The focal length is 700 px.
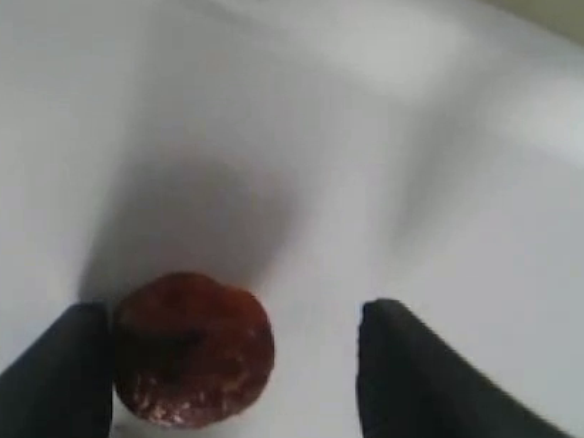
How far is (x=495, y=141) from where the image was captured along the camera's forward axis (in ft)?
0.468

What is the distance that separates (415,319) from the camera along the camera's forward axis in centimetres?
11.2

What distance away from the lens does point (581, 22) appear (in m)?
0.144

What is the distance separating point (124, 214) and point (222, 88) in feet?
0.091

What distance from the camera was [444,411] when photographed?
0.283 feet

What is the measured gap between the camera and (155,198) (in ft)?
0.398

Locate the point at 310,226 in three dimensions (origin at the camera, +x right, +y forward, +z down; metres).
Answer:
(0.003, 0.134, 0.001)

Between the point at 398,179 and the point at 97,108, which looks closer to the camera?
the point at 97,108

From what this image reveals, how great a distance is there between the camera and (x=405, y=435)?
0.099 metres

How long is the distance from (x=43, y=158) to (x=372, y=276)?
0.067 meters

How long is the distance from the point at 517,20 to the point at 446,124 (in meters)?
0.023

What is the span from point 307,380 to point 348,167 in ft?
0.143

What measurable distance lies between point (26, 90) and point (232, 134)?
1.40 inches

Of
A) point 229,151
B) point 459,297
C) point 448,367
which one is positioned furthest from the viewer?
point 459,297

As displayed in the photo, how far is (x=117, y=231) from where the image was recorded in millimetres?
120

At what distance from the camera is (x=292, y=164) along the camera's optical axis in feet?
0.422

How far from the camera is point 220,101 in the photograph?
12.0 cm

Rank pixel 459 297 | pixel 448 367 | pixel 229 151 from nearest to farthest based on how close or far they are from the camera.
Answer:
pixel 448 367 < pixel 229 151 < pixel 459 297

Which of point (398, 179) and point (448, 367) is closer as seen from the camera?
point (448, 367)

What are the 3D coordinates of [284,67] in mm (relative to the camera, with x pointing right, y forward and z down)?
(-1, 123, -27)

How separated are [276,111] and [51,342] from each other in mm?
55

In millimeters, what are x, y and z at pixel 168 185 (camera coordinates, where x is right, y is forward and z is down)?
(-22, 121, -6)

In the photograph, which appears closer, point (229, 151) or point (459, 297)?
point (229, 151)
